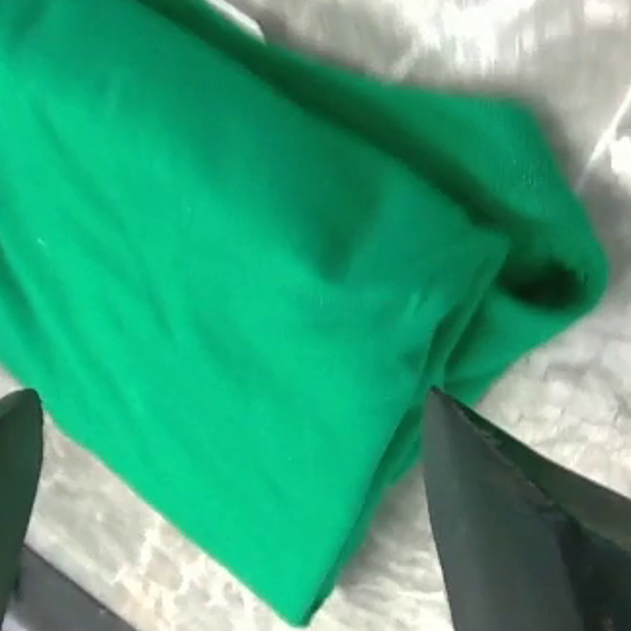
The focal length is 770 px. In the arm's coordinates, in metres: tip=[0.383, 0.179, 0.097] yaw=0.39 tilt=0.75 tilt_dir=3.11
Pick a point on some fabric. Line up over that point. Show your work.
Fabric: at (229, 243)
Spot straight below the gripper: (336, 327)
Error right in the picture ≈ -0.030 m
Error up in the picture ≈ 0.011 m
Picture right, in the arm's axes = (cos(yaw), sin(yaw)) = (cos(0.39), sin(0.39)) = (0.925, 0.380)
Picture up, in the arm's axes = (-sin(yaw), cos(yaw)) = (-0.380, 0.925)
Move = error right * picture right + error up * picture up = -0.030 * (0.925, 0.380) + 0.011 * (-0.380, 0.925) = (-0.032, -0.001) m
Goal = tip + move = (0.383, 0.179) + (-0.032, -0.001) = (0.351, 0.178) m
Distance to move = sqrt((-0.032)^2 + (-0.001)^2) = 0.032 m
Lined up before moving (within 0.02 m)? 0.032 >= 0.02, so no
